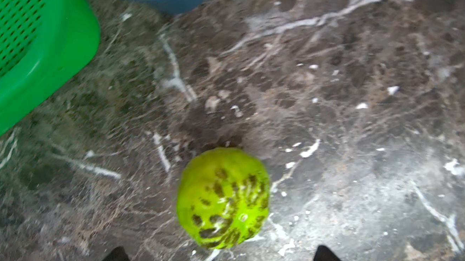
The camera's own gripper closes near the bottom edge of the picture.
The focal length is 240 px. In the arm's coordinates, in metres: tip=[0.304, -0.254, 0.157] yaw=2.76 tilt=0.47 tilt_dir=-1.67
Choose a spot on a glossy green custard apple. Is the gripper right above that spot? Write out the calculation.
Glossy green custard apple: at (223, 196)
Spot straight below the gripper: (232, 202)
Error right in the image ≈ -0.006 m
Error up in the image ≈ 0.004 m
Image right, in the arm's axes = (cos(yaw), sin(yaw)) = (cos(2.76), sin(2.76)) = (-0.928, 0.372)
Image up, in the arm's axes = (-sin(yaw), cos(yaw)) = (-0.372, -0.928)
Move = error right · image right + error up · image up = -0.006 · (-0.928, 0.372) + 0.004 · (-0.372, -0.928) = (0.004, -0.006) m
New position = tip + move = (0.304, -0.254) + (0.004, -0.006) = (0.308, -0.260) m
Distance to move = √(0.004² + (-0.006)²) = 0.007 m
Lined up (within 0.02 m)? 0.007 < 0.02, so yes
